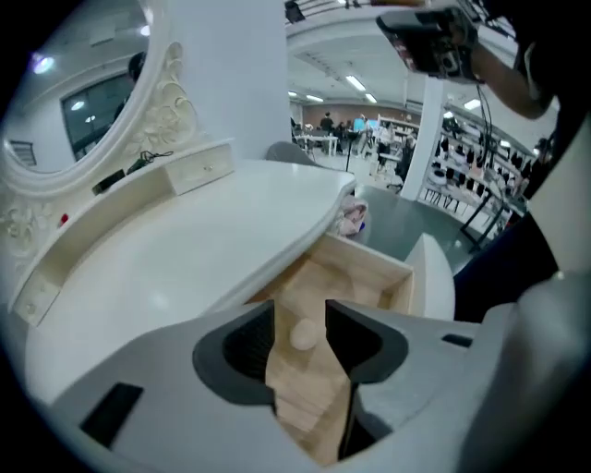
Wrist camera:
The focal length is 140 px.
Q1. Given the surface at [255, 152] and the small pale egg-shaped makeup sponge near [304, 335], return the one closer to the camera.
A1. It looks like the small pale egg-shaped makeup sponge near [304, 335] is nearer.

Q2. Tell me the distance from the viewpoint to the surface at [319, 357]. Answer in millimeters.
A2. Approximately 168 millimeters.

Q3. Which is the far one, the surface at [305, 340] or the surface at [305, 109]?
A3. My answer is the surface at [305, 109].

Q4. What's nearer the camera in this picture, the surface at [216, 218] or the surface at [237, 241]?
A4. The surface at [237, 241] is closer.

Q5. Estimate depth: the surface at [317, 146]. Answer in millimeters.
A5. Close to 4835 millimeters.

